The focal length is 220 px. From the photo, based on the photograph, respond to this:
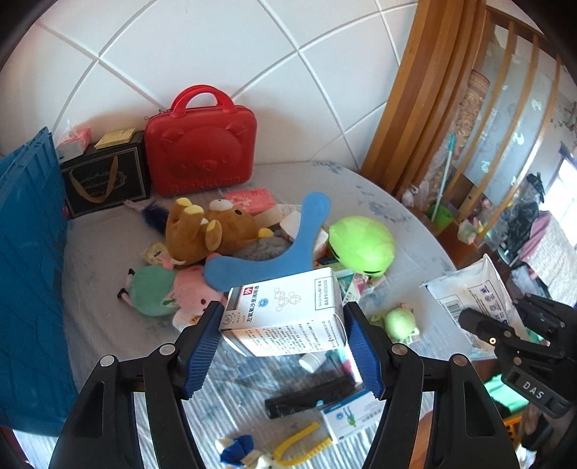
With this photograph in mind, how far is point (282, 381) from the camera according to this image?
323 mm

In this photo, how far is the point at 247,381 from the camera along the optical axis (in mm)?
312

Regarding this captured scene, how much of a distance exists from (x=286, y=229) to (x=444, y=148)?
4.021 ft

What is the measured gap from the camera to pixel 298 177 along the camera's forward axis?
29.92 inches

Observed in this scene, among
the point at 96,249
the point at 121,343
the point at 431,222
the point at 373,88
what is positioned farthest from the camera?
the point at 431,222

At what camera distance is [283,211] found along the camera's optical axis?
17.20 inches

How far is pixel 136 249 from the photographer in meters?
0.43

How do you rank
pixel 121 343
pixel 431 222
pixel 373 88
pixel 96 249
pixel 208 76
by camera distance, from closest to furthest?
pixel 121 343
pixel 96 249
pixel 208 76
pixel 373 88
pixel 431 222

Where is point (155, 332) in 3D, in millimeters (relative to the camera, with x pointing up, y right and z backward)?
(-154, -229, -329)

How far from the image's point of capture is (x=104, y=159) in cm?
39.0

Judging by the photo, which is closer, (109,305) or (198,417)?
(198,417)

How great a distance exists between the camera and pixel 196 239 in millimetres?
324

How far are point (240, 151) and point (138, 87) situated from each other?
0.37 meters

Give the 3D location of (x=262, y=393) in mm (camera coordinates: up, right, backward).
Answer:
(-239, -34, -303)

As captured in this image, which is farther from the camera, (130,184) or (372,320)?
(130,184)

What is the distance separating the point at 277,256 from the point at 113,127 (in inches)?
23.75

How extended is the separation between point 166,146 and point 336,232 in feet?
1.40

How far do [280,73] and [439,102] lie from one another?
2.470 ft

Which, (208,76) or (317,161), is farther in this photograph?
(317,161)

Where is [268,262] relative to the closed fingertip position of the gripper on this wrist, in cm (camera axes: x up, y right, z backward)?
(1.0, -2.4, -22.3)

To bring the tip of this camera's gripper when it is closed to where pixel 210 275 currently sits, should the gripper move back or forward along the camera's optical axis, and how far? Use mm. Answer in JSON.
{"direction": "forward", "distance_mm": 180}

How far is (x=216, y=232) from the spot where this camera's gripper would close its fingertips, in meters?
0.22

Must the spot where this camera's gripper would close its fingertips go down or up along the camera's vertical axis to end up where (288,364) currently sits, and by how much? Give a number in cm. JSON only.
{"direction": "down", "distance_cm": 16.8}

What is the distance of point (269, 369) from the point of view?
33.3 centimetres

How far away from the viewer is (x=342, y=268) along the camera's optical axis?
424mm

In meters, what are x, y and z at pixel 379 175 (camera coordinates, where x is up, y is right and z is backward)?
(0.345, 0.469, -0.977)

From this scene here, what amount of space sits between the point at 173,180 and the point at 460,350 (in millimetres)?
879
